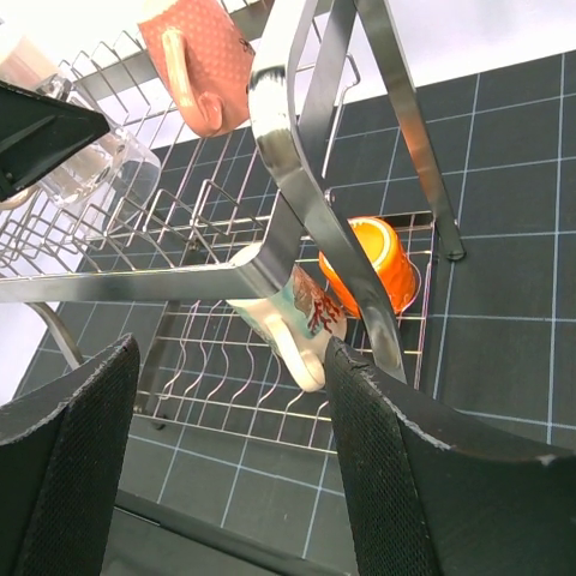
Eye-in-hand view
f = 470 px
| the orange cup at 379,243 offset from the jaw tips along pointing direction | 0.259 m |
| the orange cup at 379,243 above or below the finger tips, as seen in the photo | above |
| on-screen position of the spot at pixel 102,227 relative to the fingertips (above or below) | above |
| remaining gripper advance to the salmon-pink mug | 0.222 m |
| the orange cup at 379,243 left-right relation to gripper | right |
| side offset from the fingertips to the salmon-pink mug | 0.022 m to the left |
